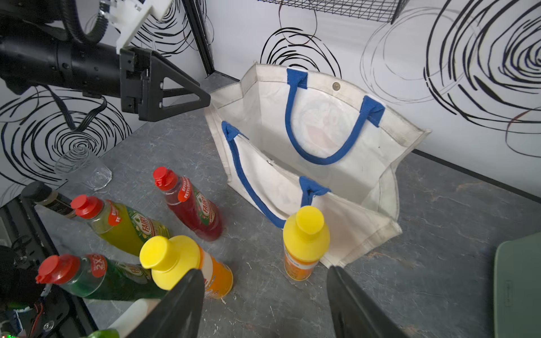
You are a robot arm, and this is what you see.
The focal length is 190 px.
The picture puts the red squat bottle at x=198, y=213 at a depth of 342 mm.
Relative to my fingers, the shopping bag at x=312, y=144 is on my right.
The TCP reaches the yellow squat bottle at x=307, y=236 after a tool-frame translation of 40 mm right, 50 mm down and 75 mm forward.
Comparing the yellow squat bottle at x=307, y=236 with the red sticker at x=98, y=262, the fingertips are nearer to the yellow squat bottle.
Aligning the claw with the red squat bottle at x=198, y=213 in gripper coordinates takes 123 mm left and 132 mm down.
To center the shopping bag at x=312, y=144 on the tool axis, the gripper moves 105 mm right and 60 mm down.
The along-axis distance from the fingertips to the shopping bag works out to 345 mm.
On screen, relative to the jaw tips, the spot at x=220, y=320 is lower.
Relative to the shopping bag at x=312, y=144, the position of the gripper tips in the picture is lower.
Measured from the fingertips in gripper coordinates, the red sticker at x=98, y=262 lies 232 mm left, 138 mm down and 115 mm forward.
